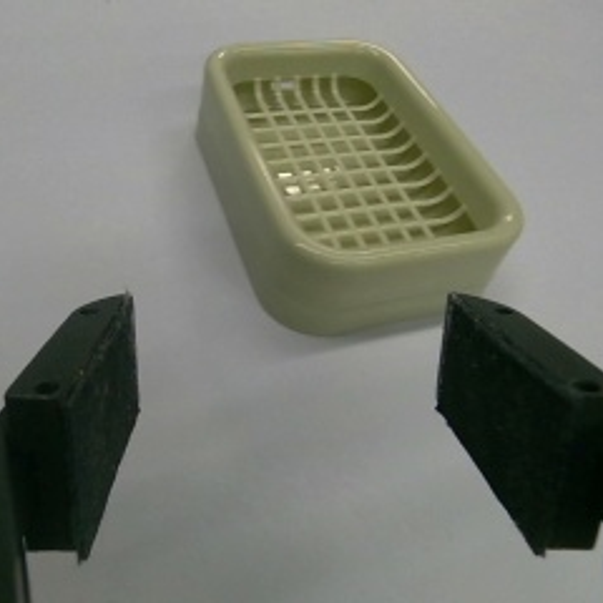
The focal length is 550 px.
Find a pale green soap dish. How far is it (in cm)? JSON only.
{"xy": [373, 209], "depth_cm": 18.9}
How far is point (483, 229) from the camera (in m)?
0.17
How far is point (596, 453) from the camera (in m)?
0.07
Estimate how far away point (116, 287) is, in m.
0.18
